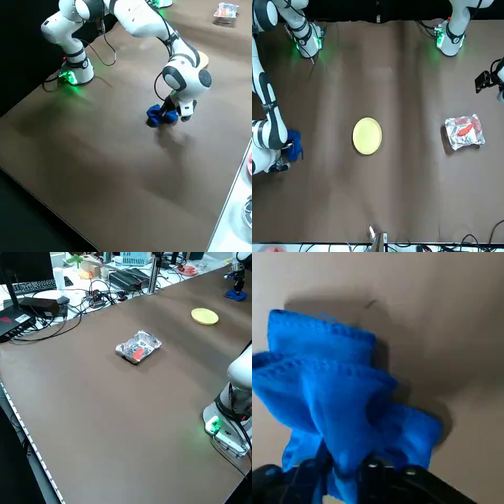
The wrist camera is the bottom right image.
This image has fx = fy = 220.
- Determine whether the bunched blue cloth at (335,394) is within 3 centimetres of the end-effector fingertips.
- no
